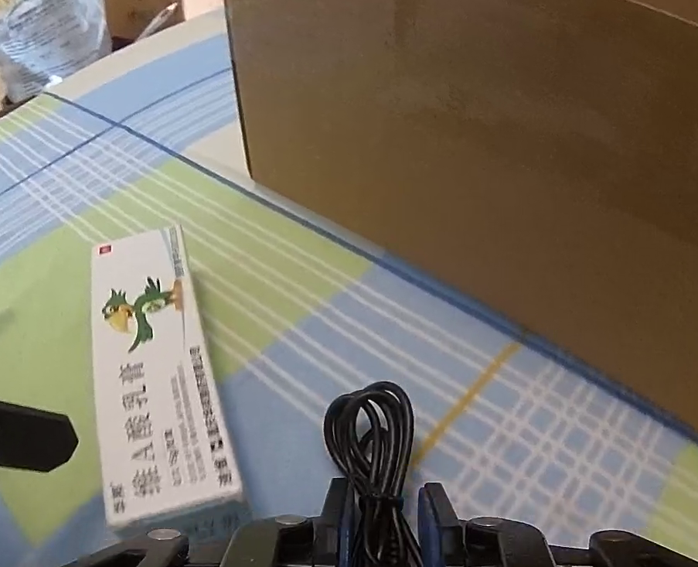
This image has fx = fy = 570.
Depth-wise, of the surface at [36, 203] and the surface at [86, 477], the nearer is the surface at [86, 477].
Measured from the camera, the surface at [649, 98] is 12.7 centimeters away.
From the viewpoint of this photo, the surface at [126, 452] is 14.8 centimeters away.
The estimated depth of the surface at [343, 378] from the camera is 20.1 centimeters.
